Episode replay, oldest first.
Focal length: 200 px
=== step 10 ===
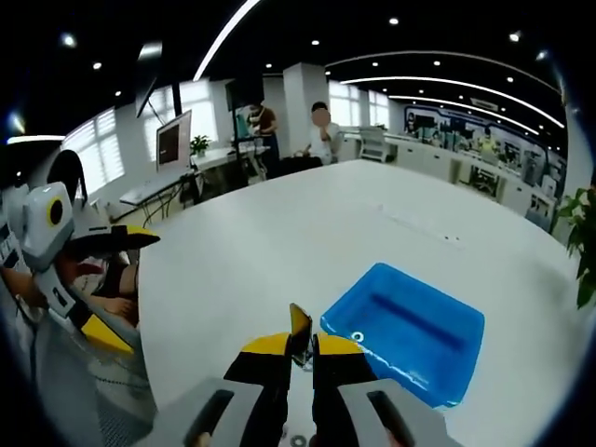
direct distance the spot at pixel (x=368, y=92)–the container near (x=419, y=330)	253.4 inches
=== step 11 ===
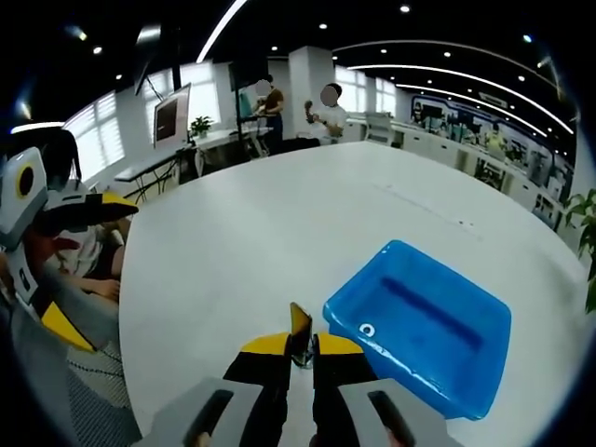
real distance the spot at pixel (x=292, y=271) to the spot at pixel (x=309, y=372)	4.9 inches
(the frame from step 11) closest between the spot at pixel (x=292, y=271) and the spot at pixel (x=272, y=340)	The spot at pixel (x=272, y=340)
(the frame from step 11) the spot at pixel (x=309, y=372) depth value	5.6 inches
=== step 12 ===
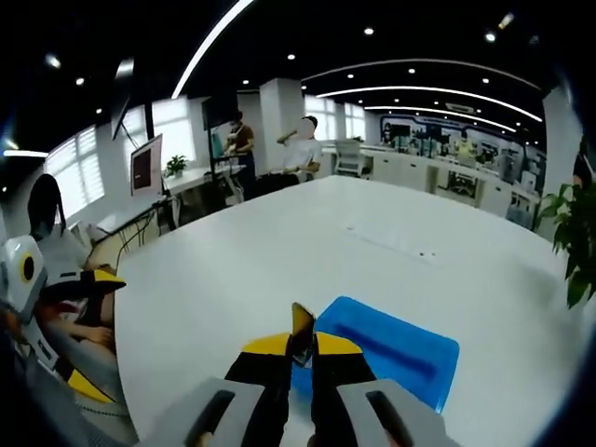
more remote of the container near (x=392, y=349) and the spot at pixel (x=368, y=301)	The spot at pixel (x=368, y=301)
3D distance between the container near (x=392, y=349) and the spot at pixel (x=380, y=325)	1.6 inches
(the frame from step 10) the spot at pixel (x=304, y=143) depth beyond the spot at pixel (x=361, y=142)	41.7 inches
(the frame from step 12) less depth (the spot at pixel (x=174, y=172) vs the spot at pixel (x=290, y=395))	The spot at pixel (x=290, y=395)
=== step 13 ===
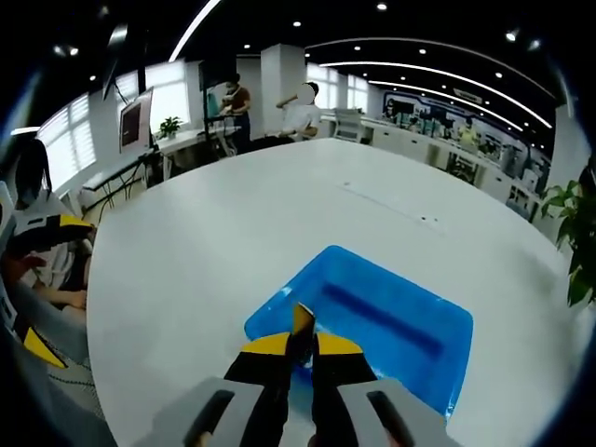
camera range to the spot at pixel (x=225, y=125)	72.5 inches
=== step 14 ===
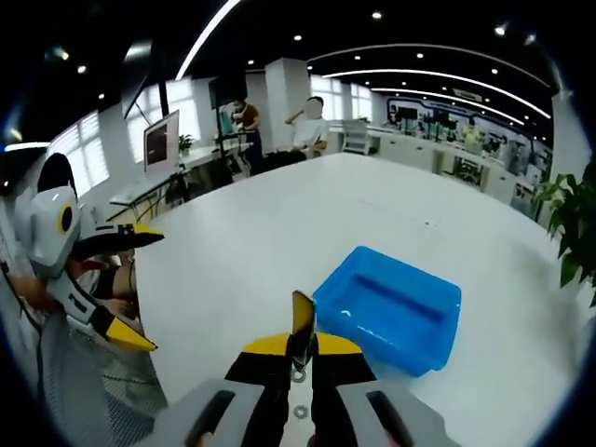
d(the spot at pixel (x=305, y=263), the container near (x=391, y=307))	6.3 inches
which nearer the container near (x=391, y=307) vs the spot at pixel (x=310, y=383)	The spot at pixel (x=310, y=383)
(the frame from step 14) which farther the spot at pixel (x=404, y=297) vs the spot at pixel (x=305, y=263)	The spot at pixel (x=305, y=263)
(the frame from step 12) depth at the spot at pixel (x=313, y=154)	81.3 inches
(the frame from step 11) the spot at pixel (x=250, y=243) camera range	11.4 inches
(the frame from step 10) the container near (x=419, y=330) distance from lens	7.7 inches
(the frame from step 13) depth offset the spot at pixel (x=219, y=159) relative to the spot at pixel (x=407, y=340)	73.6 inches
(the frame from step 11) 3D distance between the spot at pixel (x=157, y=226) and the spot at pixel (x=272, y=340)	15.9 inches
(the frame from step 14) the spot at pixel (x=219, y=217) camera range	19.8 inches
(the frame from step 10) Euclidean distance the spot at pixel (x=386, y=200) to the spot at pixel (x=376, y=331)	16.9 inches
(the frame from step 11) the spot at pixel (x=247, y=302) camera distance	8.1 inches
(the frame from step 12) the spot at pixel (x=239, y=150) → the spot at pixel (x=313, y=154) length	34.5 inches
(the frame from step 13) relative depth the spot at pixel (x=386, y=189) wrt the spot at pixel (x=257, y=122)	-131.4 inches
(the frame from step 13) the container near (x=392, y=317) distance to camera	6.9 inches
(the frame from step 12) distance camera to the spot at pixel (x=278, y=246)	18.0 inches
